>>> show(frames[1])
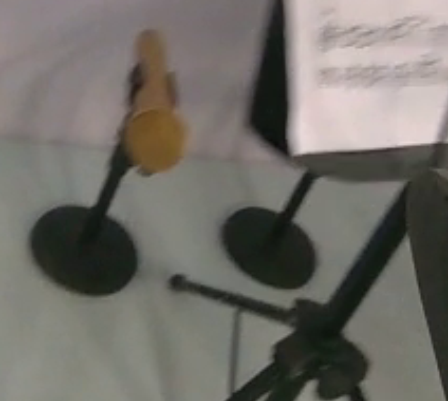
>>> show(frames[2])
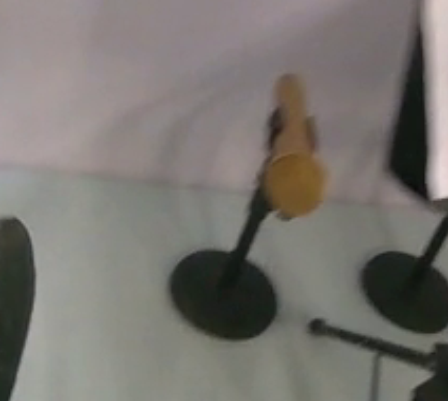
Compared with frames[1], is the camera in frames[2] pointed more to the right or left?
left
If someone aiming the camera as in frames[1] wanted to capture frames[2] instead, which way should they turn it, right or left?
left
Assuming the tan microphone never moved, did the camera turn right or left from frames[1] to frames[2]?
left
